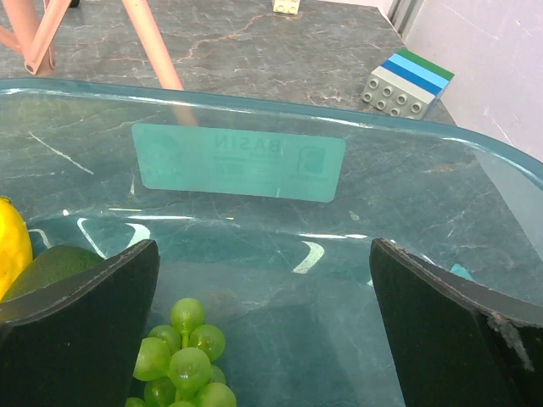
The green fruit @ (x=153, y=358) is on the left or the right of the end effector?
Answer:
left
From the camera, how far is the green fruit @ (x=153, y=358) (inches)?
Answer:
approx. 6.3 inches
